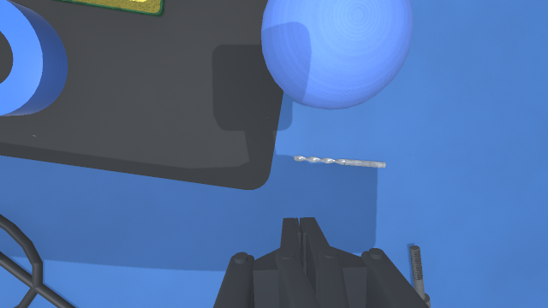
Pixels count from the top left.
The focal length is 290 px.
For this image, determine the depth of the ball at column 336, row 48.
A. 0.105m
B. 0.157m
A
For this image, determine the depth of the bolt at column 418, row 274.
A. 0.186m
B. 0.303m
A
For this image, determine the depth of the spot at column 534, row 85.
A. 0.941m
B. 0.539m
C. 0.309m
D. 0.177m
D
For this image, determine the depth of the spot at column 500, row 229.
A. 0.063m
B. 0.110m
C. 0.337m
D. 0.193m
D
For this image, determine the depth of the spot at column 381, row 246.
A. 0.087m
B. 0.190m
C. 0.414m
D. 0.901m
B
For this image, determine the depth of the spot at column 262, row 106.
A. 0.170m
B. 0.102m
A
